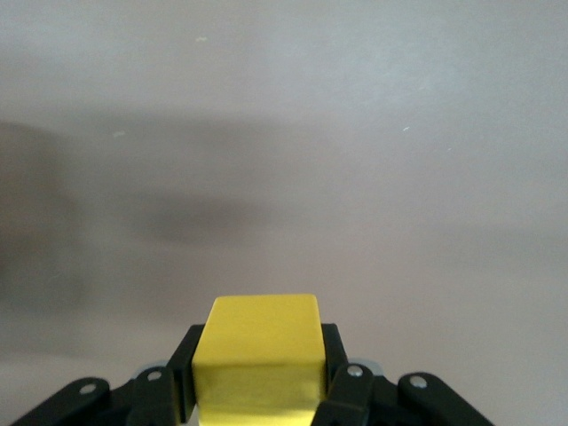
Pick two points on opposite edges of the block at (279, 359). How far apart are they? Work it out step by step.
True span ≈ 5.1 cm
Endpoints: (193, 359), (326, 359)
Apparent span = 326 - 193 = 133 px
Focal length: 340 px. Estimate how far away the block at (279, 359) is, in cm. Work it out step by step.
Depth = focal length * true span / apparent span = 340 * 5.1 / 133 = 13.0 cm
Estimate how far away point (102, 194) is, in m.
0.444
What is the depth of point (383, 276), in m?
0.463
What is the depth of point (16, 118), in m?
0.416
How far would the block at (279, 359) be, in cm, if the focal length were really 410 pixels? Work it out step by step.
Depth = focal length * true span / apparent span = 410 * 5.1 / 133 = 15.7 cm
